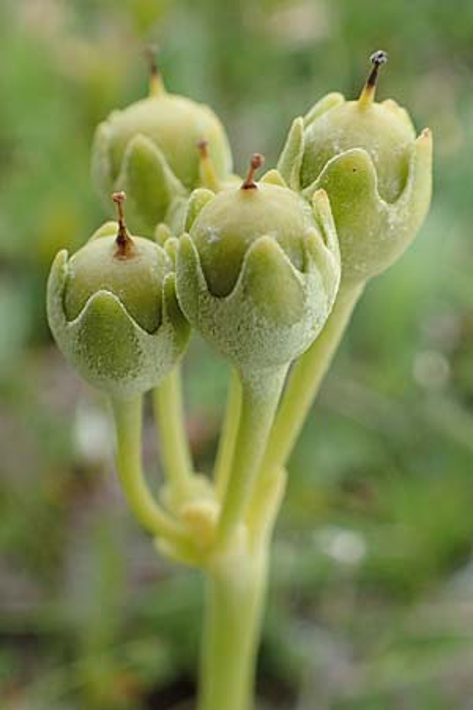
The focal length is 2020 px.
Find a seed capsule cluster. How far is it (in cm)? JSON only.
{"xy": [235, 232], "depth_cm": 7.9}
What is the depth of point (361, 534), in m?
0.126
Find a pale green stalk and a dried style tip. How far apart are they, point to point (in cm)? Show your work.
Pale green stalk: at (303, 395), depth: about 9.5 cm
Dried style tip: at (122, 229), depth: about 8.2 cm
Offset in the image plane: about 1.0 cm
Depth offset = 9.5 - 8.2 = 1.3 cm
Straight-line distance = sqrt(offset in the image plane^2 + depth offset^2) = sqrt(1.0^2 + 1.3^2) = 1.6 cm
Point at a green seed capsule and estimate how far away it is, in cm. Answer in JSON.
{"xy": [363, 174], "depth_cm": 8.3}
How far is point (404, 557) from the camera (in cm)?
12.6
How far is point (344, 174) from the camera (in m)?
0.083
